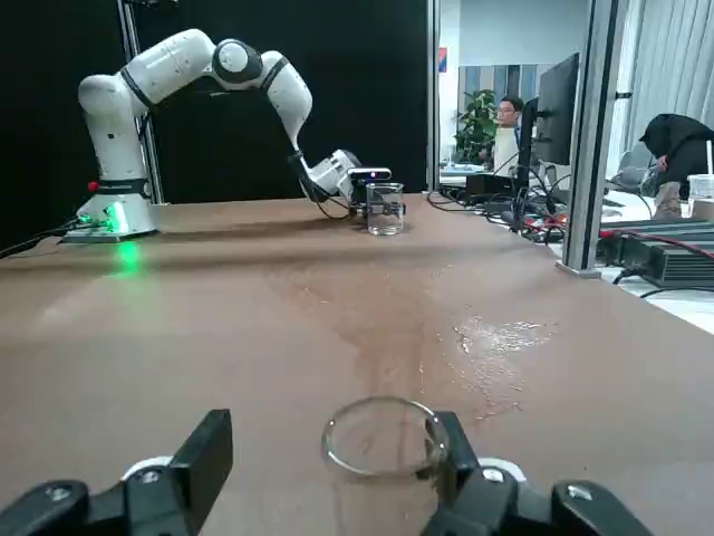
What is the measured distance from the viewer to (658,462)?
0.985 ft

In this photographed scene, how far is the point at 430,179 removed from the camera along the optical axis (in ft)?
6.031

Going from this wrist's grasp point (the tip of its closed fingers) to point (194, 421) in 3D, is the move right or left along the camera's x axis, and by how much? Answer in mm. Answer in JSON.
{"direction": "left", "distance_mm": 130}

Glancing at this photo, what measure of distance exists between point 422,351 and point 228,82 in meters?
0.907

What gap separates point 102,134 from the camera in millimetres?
1047

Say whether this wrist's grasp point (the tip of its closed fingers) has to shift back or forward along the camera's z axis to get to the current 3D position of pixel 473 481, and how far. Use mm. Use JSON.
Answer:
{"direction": "back", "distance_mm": 57}

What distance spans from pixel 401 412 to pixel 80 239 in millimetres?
1066

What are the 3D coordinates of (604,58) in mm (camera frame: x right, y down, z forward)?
(361, -310, 630)

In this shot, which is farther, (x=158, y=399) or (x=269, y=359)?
(x=269, y=359)

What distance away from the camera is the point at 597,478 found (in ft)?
0.947

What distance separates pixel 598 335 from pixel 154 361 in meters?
0.502

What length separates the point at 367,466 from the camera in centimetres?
30.8

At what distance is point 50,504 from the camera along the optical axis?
9.1 centimetres

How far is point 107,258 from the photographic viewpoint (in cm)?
92.9

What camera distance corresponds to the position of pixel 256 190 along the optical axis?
1.839 m

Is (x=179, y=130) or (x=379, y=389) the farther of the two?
(x=179, y=130)

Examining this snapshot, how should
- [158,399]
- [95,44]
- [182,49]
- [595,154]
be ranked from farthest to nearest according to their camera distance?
[95,44]
[182,49]
[595,154]
[158,399]

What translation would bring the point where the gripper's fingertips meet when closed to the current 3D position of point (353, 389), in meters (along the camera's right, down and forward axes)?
(0.003, 0.058, 0.251)

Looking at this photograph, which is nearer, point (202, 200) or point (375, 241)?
point (375, 241)

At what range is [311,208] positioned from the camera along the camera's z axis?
61.42 inches

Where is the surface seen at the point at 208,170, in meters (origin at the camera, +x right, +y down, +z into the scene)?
(-0.630, -0.417, 1.805)

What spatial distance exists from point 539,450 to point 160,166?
6.059 feet

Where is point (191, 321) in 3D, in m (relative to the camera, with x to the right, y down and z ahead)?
(-0.225, 0.069, 0.580)

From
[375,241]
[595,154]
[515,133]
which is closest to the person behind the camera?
[595,154]

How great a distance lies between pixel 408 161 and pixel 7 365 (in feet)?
5.164

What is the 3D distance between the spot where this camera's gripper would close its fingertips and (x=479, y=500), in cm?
7.3

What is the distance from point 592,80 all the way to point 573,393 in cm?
49.6
